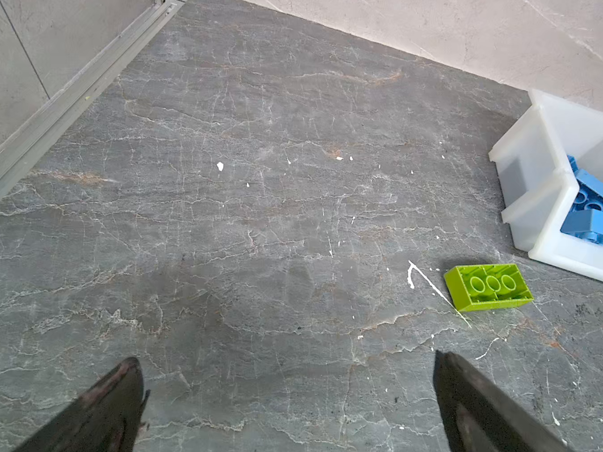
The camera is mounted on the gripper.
How far left/right must the TCP travel to sit in line with the blue end bin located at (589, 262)? Reply in plain English.
With respect to the gripper tips, the lateral displacement of the blue end bin is 273 millimetres right.
How far must you still advance to be level with the blue end bin? Reply in plain English.
In the pointing direction, the distance still to close between the jaws and the blue end bin is 158 millimetres.
